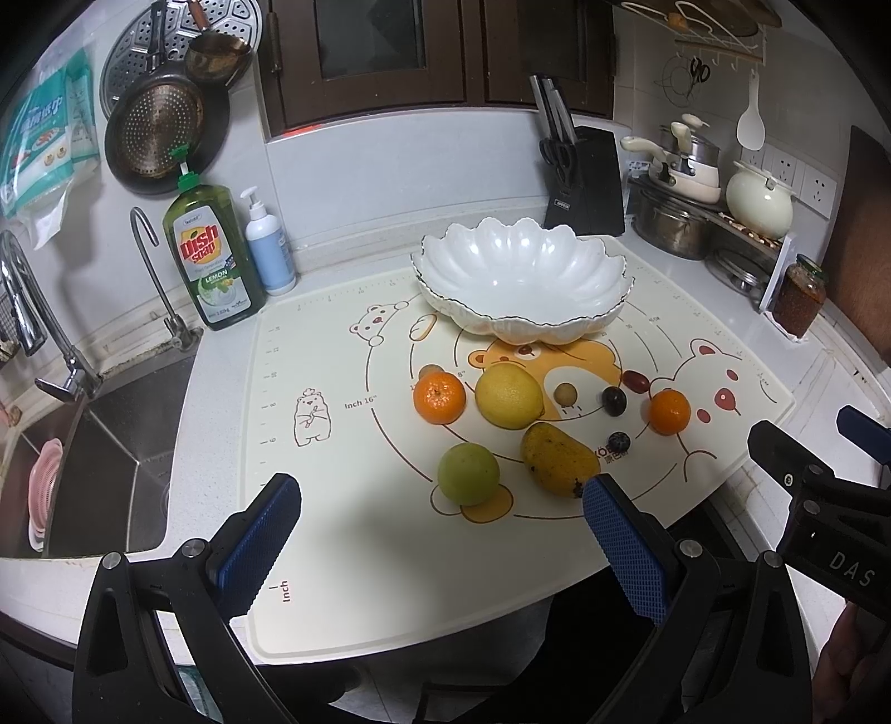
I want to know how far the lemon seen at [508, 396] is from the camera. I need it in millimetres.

around 279 mm

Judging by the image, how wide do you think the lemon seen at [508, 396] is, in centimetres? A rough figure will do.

around 6 cm

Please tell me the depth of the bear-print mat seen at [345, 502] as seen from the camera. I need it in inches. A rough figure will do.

around 11 in

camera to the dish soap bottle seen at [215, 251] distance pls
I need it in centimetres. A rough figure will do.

around 38 cm

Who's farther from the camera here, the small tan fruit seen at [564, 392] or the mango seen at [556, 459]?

the small tan fruit

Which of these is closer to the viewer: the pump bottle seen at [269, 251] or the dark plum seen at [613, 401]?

the dark plum

